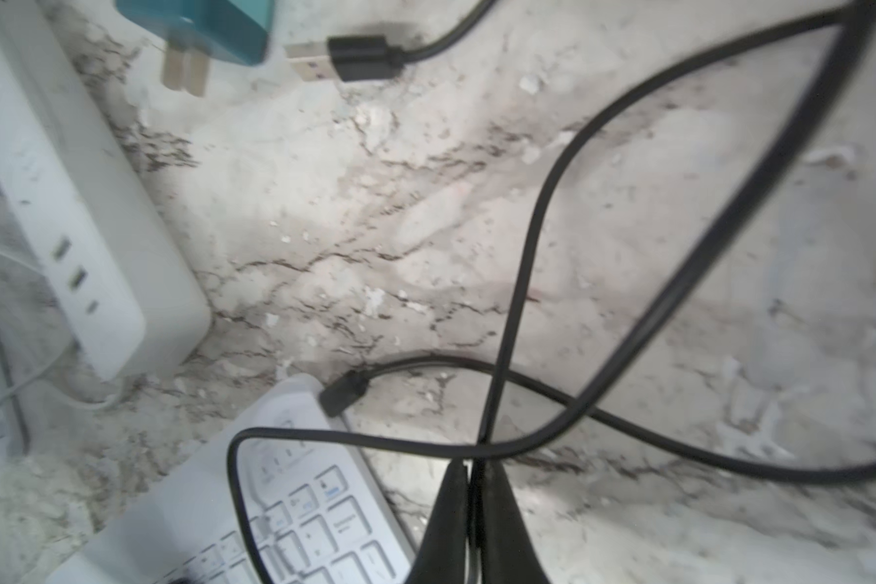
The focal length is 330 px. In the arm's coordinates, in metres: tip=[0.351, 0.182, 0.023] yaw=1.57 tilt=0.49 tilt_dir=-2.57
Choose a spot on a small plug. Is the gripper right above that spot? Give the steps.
Small plug: at (342, 391)
Where the gripper would land: (479, 455)
Offset right in the image: about -0.051 m
Offset up in the image: about 0.015 m
Image right, in the arm's axes = (cos(yaw), sin(yaw)) = (cos(1.57), sin(1.57)) = (0.001, 1.000)
Image up, in the arm's axes = (-sin(yaw), cos(yaw)) = (-1.000, 0.001)
Move = offset right * image right + offset up * image up = -0.051 * (0.001, 1.000) + 0.015 * (-1.000, 0.001) = (-0.015, -0.051) m
Target = tip + move = (0.351, 0.182) + (-0.015, -0.051) = (0.336, 0.131) m
Distance to move = sqrt((-0.015)^2 + (-0.051)^2) = 0.053 m
Lined up (within 0.02 m)? 0.053 >= 0.02, so no
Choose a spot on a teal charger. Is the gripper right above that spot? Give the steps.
Teal charger: at (209, 23)
Where the gripper would land: (479, 455)
Offset right in the image: about -0.086 m
Offset up in the image: about 0.130 m
Image right, in the arm's axes = (cos(yaw), sin(yaw)) = (cos(1.57), sin(1.57)) = (0.001, 1.000)
Image up, in the arm's axes = (-sin(yaw), cos(yaw)) = (-1.000, 0.001)
Move = offset right * image right + offset up * image up = -0.086 * (0.001, 1.000) + 0.130 * (-1.000, 0.001) = (-0.130, -0.086) m
Target = tip + move = (0.351, 0.182) + (-0.130, -0.086) = (0.221, 0.096) m
Distance to move = sqrt((-0.130)^2 + (-0.086)^2) = 0.156 m
Lined up (within 0.02 m)? 0.156 >= 0.02, so no
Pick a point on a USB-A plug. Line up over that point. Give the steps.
USB-A plug: at (342, 58)
Where the gripper would land: (479, 455)
Offset right in the image: about -0.038 m
Offset up in the image: about 0.114 m
Image right, in the arm's axes = (cos(yaw), sin(yaw)) = (cos(1.57), sin(1.57)) = (0.001, 1.000)
Image up, in the arm's axes = (-sin(yaw), cos(yaw)) = (-1.000, 0.001)
Move = offset right * image right + offset up * image up = -0.038 * (0.001, 1.000) + 0.114 * (-1.000, 0.001) = (-0.114, -0.038) m
Target = tip + move = (0.351, 0.182) + (-0.114, -0.038) = (0.237, 0.144) m
Distance to move = sqrt((-0.114)^2 + (-0.038)^2) = 0.120 m
Lined up to begin with (within 0.02 m)? 0.120 >= 0.02, so no
